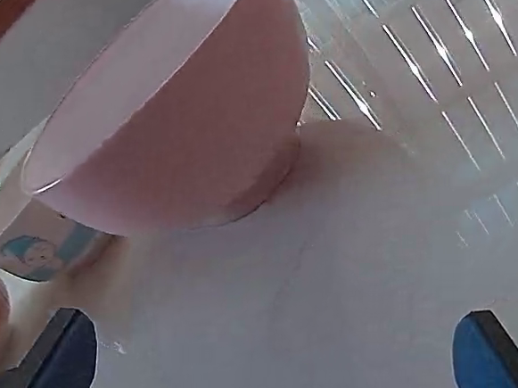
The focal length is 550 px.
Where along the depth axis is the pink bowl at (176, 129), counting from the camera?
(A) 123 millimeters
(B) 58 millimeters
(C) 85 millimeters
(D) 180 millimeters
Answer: (D)
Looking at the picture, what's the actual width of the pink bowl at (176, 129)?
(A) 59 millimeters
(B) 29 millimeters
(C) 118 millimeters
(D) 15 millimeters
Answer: (C)
